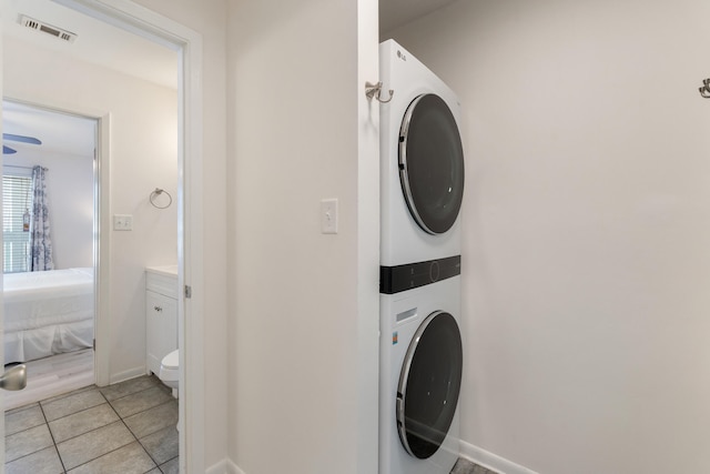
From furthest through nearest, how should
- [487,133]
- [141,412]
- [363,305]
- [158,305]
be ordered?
[158,305] → [141,412] → [487,133] → [363,305]

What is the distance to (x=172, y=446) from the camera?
1737 mm

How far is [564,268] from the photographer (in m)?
1.39

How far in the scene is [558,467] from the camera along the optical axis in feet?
4.61

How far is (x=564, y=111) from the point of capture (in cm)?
138

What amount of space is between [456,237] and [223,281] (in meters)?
1.16

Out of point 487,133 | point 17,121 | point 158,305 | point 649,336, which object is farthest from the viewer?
point 17,121

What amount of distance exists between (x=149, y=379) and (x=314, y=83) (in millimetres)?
2624

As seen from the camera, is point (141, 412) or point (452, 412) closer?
point (452, 412)

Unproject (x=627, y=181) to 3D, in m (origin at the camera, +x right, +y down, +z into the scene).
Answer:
(1.07, -0.22, 1.25)

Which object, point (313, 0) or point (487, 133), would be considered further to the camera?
point (487, 133)

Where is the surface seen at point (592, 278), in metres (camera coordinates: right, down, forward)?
(0.99, 0.17, 1.33)

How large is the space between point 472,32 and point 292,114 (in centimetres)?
107

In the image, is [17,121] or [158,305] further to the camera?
[17,121]

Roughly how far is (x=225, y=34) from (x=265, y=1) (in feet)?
1.11

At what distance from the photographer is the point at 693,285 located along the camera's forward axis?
3.77ft

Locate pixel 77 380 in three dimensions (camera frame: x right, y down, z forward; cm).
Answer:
(-216, 111, 247)

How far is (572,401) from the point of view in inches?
54.1

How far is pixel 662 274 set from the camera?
3.93 feet

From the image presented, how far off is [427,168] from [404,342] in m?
0.64

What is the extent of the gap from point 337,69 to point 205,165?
800mm

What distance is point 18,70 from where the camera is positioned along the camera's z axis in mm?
2059

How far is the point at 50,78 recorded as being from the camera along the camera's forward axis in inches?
85.4
